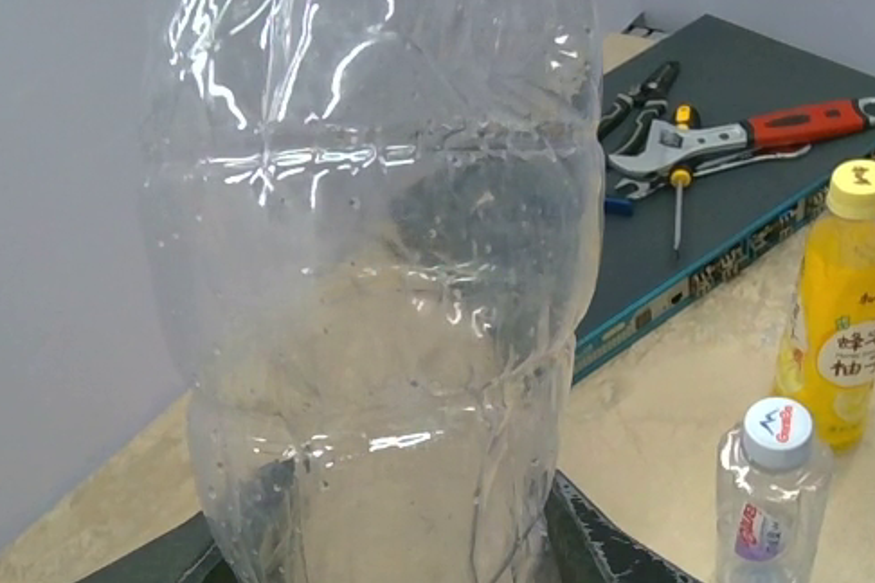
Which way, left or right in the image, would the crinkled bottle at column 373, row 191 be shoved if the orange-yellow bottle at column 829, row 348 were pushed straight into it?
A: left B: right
A
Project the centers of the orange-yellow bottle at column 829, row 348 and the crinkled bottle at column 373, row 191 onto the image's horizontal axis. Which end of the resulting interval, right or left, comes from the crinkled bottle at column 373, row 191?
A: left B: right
A
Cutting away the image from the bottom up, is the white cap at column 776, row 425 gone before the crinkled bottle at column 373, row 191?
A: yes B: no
A
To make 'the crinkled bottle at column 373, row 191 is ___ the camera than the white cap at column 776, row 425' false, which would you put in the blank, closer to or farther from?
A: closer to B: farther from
B
